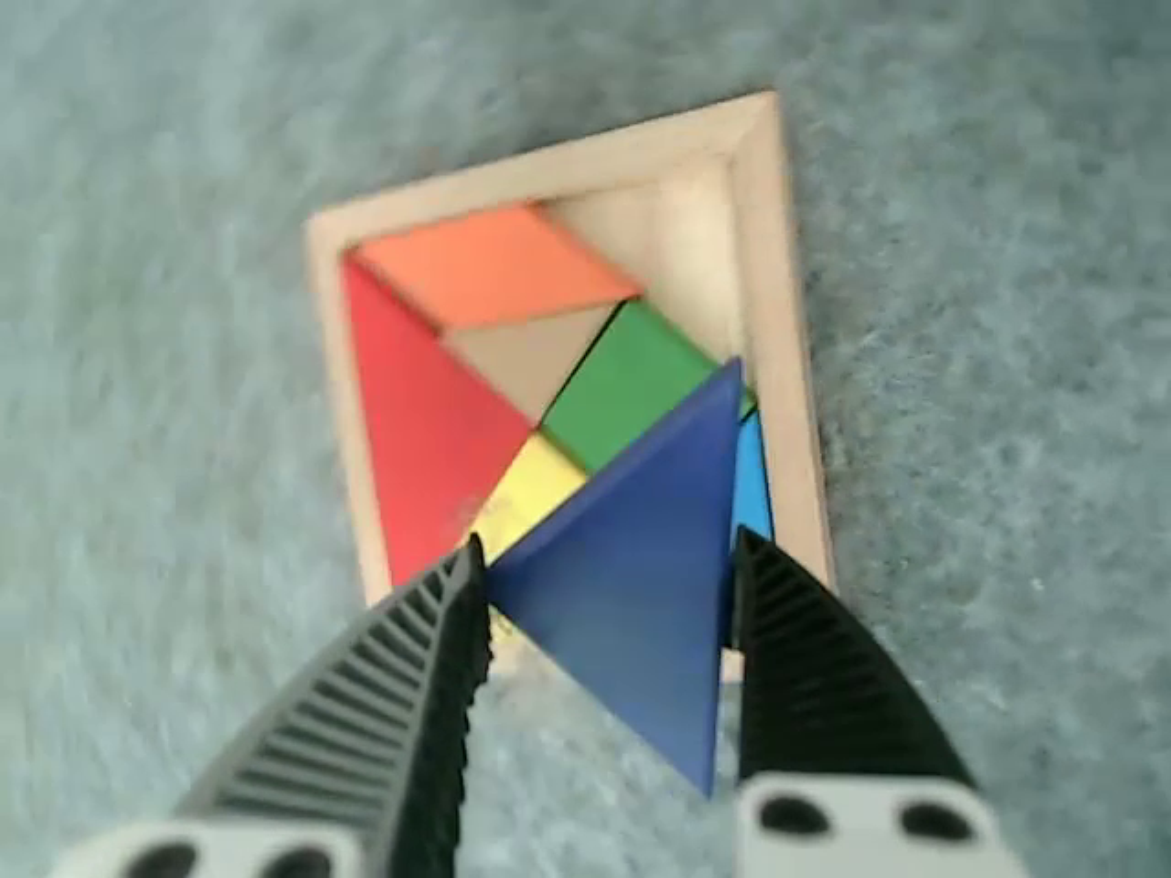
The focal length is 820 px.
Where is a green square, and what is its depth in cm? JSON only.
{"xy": [632, 383], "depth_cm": 18.2}
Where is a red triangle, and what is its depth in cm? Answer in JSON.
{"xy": [423, 460], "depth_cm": 20.7}
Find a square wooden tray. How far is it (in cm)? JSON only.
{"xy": [800, 350], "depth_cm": 16.8}
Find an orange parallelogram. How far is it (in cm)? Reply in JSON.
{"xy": [496, 266], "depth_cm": 18.9}
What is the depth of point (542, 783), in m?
0.220
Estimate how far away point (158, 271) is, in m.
0.240
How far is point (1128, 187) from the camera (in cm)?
14.8
